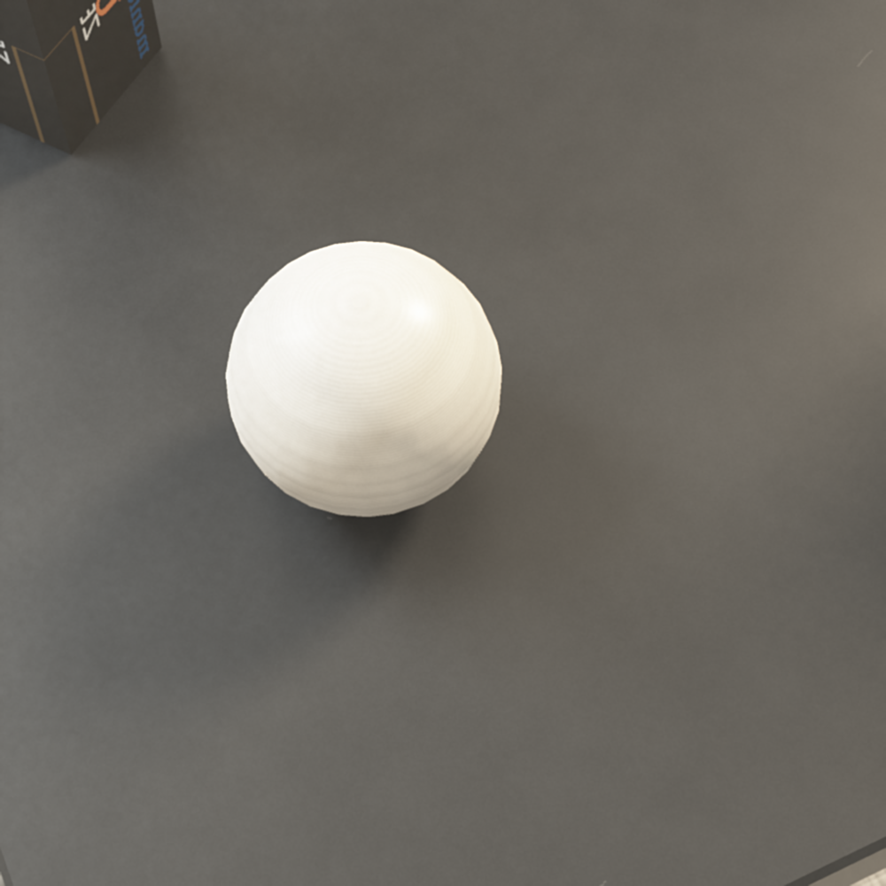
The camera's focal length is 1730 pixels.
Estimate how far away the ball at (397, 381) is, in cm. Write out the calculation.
Actual size ≈ 6.5 cm
Opposite edges: (227, 370), (499, 388)
Size in the image = √((499 − 227)² + (388 − 370)²) = 273 px
Depth = focal length × actual size / size in the image = 1730 × 6.5 / 273 = 41.2 cm
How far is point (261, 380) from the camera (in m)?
0.397
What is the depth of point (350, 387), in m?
0.388
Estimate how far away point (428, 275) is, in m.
0.404
